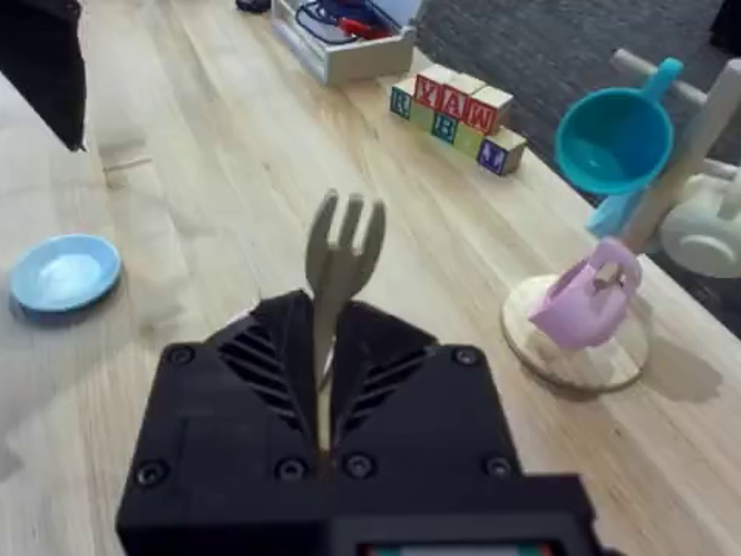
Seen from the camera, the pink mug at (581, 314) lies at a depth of 32.4 cm.
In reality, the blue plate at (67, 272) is 7.9 cm wide.
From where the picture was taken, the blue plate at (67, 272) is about 43.1 cm away.
